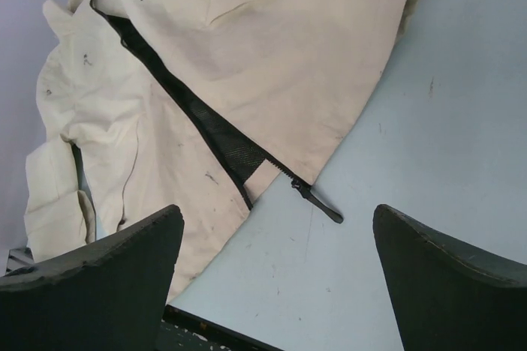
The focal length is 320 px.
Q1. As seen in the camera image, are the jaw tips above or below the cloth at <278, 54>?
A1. Below

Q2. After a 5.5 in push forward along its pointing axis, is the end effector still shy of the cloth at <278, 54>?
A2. Yes

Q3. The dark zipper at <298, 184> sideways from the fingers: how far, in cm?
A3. 2 cm right

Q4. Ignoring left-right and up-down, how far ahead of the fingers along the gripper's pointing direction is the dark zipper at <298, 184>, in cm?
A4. 13 cm

